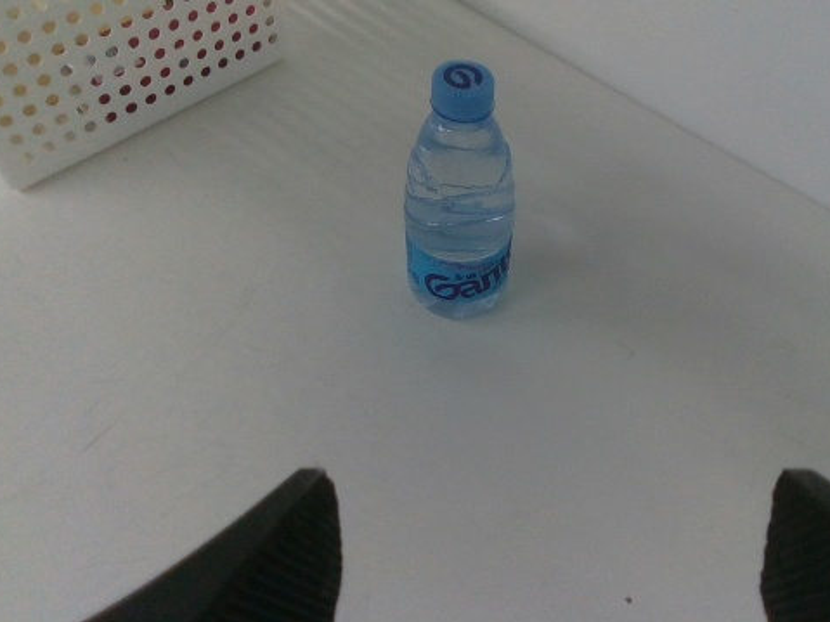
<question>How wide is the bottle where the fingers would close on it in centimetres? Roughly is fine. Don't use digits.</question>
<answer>Six centimetres</answer>
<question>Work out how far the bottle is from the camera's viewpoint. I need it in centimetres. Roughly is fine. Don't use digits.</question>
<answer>Forty-two centimetres</answer>
